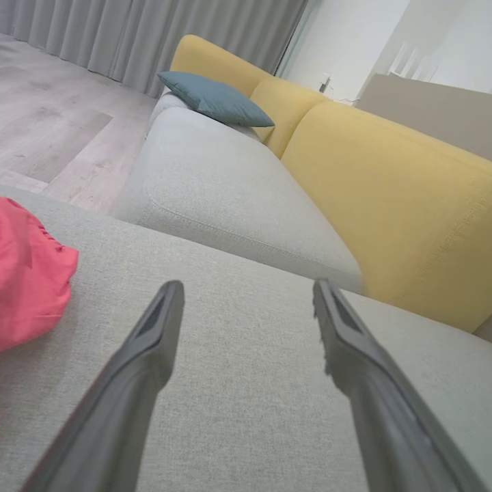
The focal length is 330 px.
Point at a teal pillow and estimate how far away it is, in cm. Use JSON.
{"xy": [210, 96], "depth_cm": 159.3}
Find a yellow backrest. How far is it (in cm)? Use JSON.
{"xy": [441, 221], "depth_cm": 70.6}
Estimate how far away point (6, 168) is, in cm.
110.3
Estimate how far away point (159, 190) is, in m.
0.650
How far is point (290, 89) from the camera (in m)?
1.890
